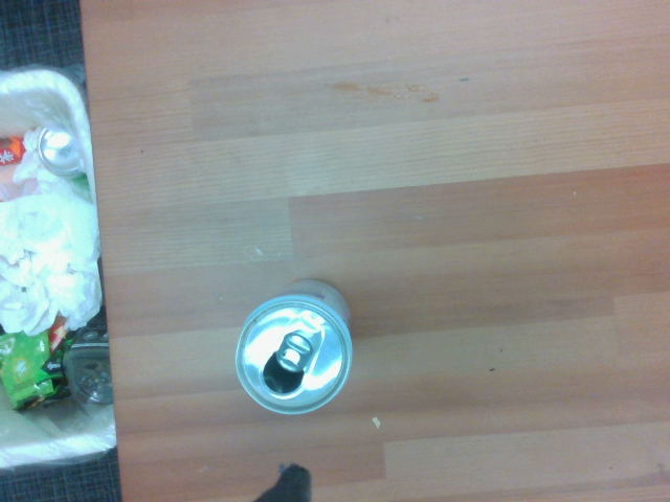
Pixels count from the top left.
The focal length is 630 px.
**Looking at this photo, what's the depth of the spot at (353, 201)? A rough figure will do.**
17 inches

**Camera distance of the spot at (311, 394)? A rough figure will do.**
12 inches

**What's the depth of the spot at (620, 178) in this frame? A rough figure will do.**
17 inches

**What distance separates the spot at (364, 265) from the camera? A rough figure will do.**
17 inches

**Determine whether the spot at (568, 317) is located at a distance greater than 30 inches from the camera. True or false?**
False

